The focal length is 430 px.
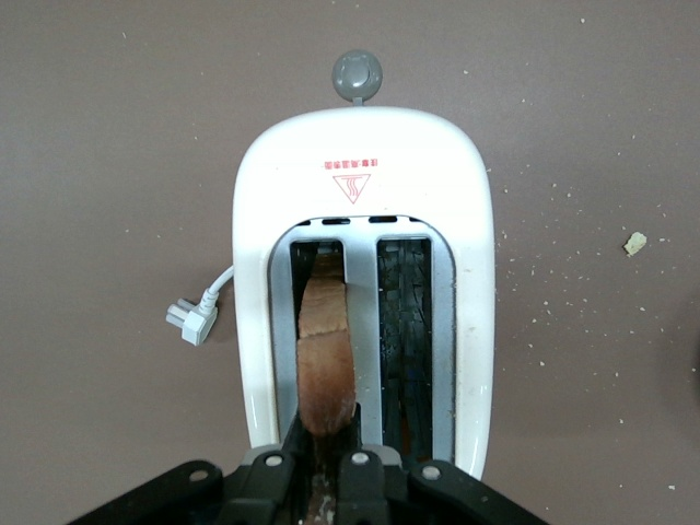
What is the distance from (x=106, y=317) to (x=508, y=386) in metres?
0.370

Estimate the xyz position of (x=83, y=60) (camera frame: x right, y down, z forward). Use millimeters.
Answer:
(-225, -172, 350)

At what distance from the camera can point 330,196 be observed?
0.636 feet

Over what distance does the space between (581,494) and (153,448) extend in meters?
0.406

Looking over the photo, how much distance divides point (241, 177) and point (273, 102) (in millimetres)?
174

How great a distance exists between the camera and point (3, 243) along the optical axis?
38.2cm

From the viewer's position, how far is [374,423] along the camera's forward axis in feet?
0.716

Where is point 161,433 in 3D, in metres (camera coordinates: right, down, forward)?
(-0.185, 0.160, 0.404)

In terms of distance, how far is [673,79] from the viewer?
324mm

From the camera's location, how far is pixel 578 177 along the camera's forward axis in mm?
341

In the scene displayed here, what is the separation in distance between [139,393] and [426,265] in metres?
0.328

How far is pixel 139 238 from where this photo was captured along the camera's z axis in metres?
0.373

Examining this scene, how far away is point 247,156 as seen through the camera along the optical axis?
0.199 m

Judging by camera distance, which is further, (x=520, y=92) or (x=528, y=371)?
(x=528, y=371)

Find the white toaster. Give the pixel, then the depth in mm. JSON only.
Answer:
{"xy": [471, 327], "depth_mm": 202}

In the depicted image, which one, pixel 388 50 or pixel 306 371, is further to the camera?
pixel 388 50

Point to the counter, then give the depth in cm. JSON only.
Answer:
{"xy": [108, 165], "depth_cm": 36.4}

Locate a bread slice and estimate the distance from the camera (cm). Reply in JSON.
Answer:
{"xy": [327, 350], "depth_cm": 13.9}

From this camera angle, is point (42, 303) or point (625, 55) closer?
point (625, 55)

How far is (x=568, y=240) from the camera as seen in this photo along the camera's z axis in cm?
35.0
